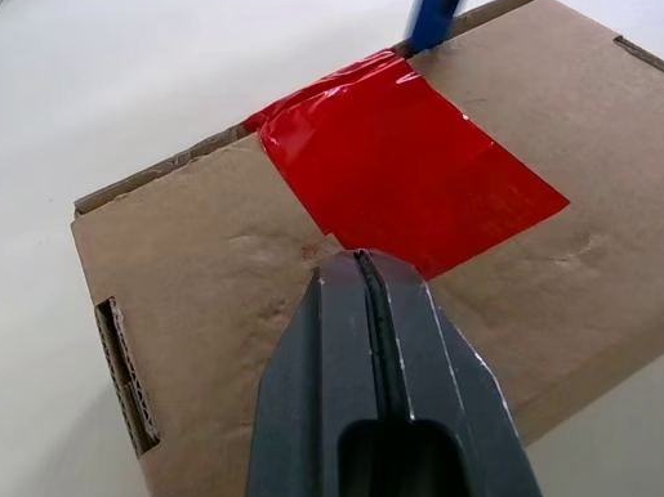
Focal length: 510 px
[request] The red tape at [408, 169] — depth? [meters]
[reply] Roughly 0.122 m.
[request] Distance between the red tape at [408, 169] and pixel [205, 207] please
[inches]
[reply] It's about 1.9 in.
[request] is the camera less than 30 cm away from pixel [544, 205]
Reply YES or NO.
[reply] YES
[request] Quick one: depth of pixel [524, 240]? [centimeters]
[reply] It's about 10.8 cm away.
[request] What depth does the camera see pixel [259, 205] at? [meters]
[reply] Its depth is about 0.120 m.
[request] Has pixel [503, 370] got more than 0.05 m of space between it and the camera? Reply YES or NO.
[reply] YES
